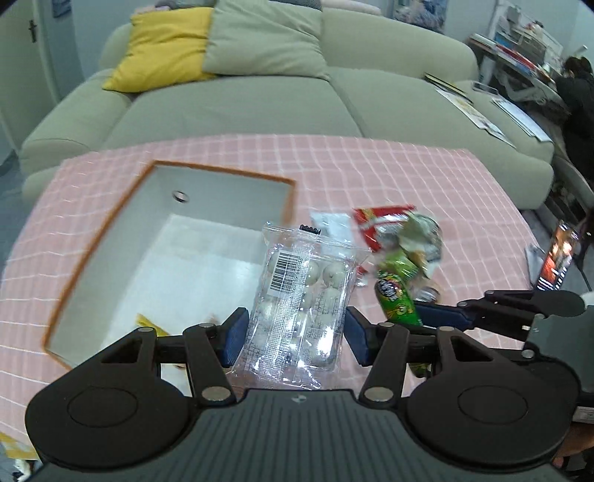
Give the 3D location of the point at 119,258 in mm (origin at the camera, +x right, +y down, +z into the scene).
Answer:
(-236, 14, 309)

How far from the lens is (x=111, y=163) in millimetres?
504

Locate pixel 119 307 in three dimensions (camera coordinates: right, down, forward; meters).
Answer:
(-0.249, 0.083, 0.321)

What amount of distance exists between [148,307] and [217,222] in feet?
0.560

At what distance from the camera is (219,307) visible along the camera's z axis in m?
0.345

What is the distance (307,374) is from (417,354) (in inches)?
2.47

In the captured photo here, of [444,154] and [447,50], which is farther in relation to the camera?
[447,50]

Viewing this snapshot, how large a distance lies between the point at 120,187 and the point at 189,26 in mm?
743

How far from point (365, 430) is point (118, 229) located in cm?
35.5

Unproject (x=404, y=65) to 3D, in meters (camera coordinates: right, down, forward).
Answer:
(0.506, -0.873, 1.043)

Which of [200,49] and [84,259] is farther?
[200,49]

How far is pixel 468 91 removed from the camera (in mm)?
1022

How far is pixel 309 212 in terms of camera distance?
457 millimetres

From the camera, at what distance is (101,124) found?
0.604 m

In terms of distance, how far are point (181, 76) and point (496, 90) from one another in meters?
1.463

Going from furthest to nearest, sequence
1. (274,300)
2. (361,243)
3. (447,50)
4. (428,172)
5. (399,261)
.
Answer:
(447,50), (428,172), (361,243), (399,261), (274,300)

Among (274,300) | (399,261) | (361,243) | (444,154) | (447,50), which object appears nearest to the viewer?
(274,300)

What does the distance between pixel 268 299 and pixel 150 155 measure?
55.2cm

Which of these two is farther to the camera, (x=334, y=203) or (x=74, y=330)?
(x=334, y=203)

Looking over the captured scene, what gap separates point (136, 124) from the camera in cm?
62.6

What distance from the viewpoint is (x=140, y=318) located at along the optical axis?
0.315 m

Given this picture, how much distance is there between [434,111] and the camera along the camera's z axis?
0.794 metres

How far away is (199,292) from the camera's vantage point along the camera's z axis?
35.4 cm
